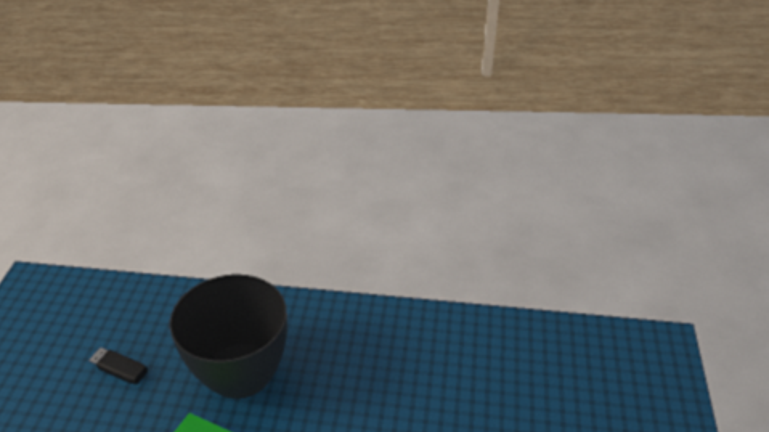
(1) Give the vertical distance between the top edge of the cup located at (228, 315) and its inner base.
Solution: around 63 mm
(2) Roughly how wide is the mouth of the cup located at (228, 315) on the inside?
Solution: around 82 mm
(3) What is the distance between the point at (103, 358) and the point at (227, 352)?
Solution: around 96 mm
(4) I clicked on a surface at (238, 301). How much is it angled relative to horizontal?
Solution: around 79 deg
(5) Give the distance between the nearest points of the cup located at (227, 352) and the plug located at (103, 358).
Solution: around 40 mm
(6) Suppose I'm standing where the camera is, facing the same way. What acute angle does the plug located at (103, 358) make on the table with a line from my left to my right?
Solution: around 25 deg
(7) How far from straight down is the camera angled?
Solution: around 49 deg
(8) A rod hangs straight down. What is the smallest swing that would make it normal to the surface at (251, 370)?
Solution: around 82 deg
